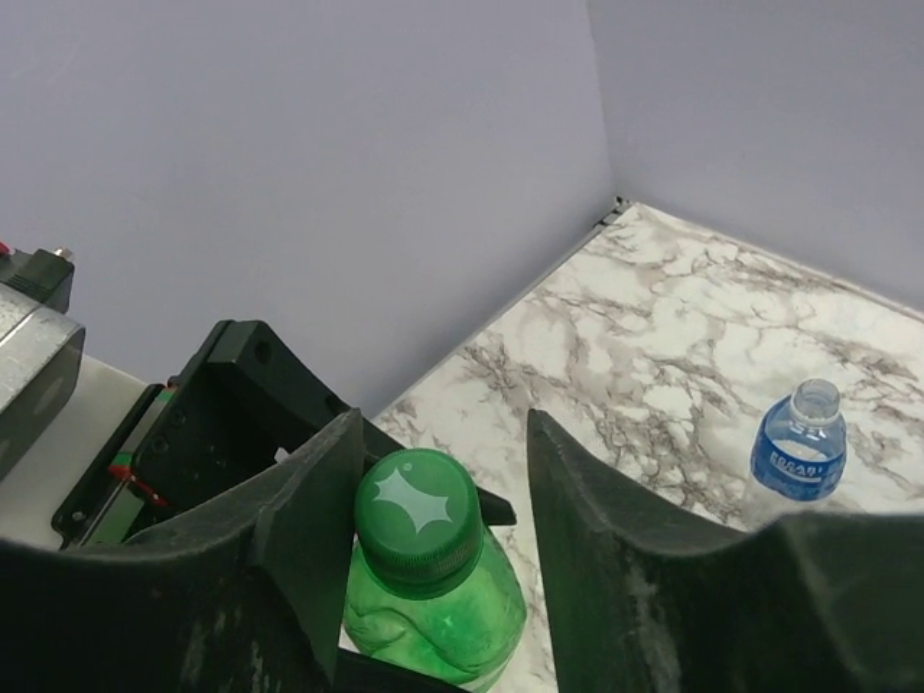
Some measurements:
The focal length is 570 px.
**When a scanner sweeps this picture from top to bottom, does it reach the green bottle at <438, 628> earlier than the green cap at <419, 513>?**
No

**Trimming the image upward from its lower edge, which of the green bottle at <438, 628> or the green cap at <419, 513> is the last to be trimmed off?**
The green cap

